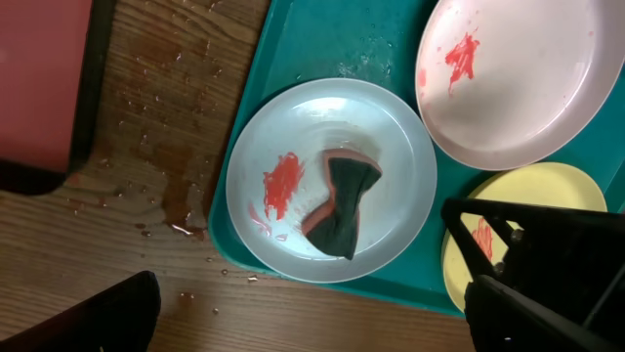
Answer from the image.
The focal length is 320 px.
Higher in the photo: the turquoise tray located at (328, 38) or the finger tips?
the turquoise tray located at (328, 38)
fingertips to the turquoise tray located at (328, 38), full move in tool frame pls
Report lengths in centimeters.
right by 1.3 cm, up by 6.0 cm, forward by 21.3 cm
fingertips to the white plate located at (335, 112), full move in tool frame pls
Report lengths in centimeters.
right by 1.9 cm, up by 0.1 cm, forward by 20.2 cm
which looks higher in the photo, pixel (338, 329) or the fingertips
the fingertips
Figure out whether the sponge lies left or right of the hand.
right
